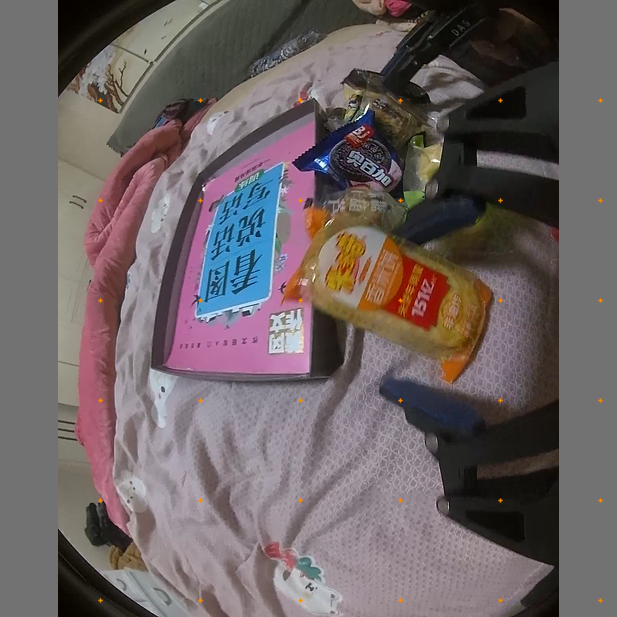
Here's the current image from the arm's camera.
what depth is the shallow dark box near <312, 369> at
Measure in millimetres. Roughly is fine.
116

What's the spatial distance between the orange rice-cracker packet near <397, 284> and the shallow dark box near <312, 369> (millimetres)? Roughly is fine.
57

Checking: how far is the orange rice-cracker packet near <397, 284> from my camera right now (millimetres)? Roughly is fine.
95

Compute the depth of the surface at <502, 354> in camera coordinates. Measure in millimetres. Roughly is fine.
93

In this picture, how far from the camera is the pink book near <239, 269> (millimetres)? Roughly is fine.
212

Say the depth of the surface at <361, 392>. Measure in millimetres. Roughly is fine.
122

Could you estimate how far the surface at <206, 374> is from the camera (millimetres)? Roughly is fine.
179

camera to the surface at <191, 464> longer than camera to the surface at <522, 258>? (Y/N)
Y

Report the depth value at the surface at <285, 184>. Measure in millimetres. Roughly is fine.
212

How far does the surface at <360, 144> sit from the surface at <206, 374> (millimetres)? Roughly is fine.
210

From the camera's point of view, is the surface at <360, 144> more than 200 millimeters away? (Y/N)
N

